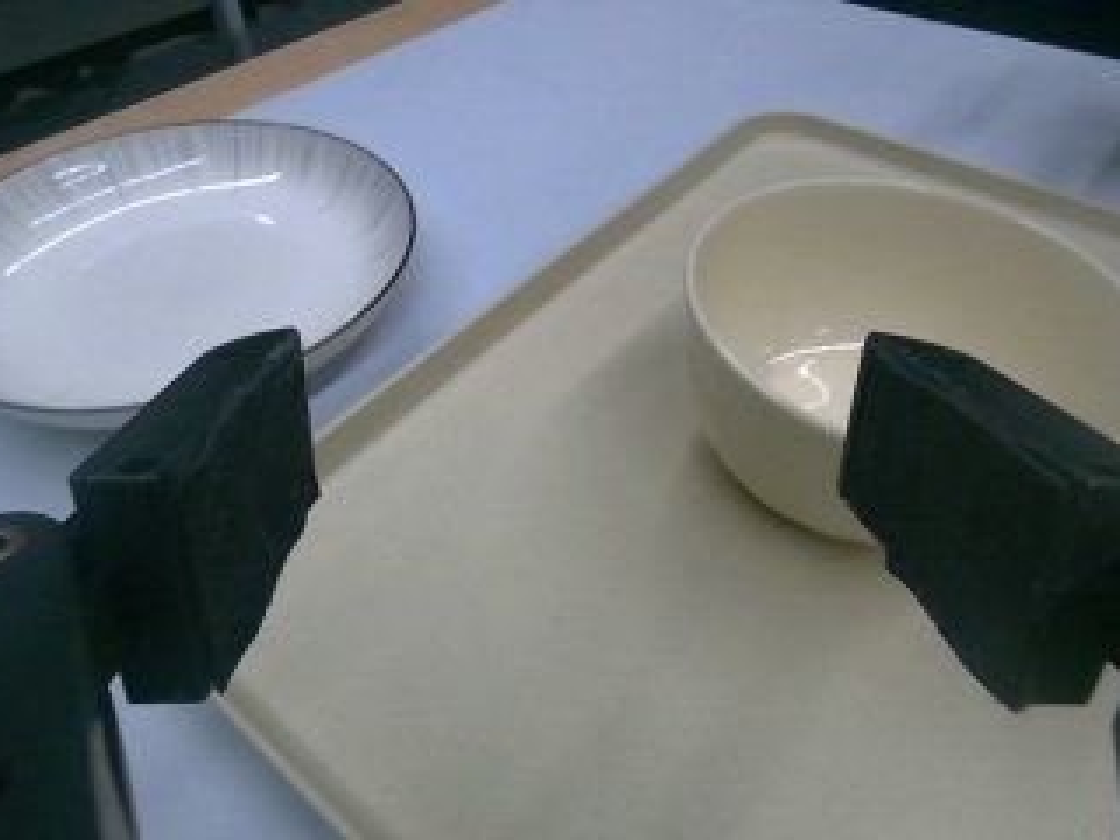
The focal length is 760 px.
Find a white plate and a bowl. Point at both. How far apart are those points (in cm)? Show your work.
White plate: at (180, 236), depth: about 32.4 cm
Bowl: at (831, 260), depth: about 26.7 cm
Difference across the image: about 25.7 cm
Depth difference = 32.4 - 26.7 = 5.7 cm
Straight-line distance = sqrt(difference across the image^2 + depth difference^2) = sqrt(25.7^2 + 5.7^2) = 26.3 cm
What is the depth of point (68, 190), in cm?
32.0
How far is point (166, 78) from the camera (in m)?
1.84
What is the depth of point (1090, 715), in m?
0.19
